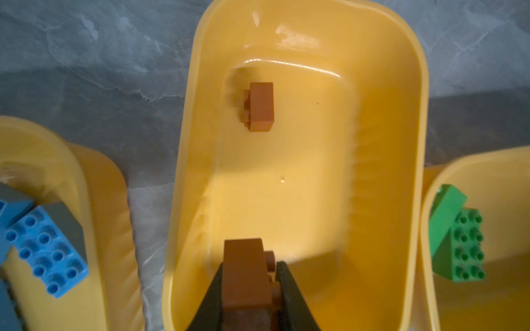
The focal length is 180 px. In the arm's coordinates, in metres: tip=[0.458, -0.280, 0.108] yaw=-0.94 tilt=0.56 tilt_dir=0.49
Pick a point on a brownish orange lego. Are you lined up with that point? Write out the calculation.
Brownish orange lego: pixel (246, 275)
Going straight down, the gripper lands at: (253, 274)
Error right in the picture ≈ -0.004 m
Error up in the picture ≈ 0.008 m
Picture right, in the arm's axes = (cos(yaw), sin(yaw)) = (cos(-0.94), sin(-0.94)) = (0.590, -0.808)
Picture up, in the arm's axes = (-sin(yaw), cos(yaw)) = (0.808, 0.590)
Move = error right × picture right + error up × picture up = -0.004 × (0.590, -0.808) + 0.008 × (0.808, 0.590) = (0.004, 0.008) m
New position = tip + move = (0.458, -0.280) + (0.004, 0.008) = (0.462, -0.272) m
Distance to move = √(0.004² + 0.008²) = 0.009 m
Lined up (within 0.02 m)? 0.009 < 0.02, so yes
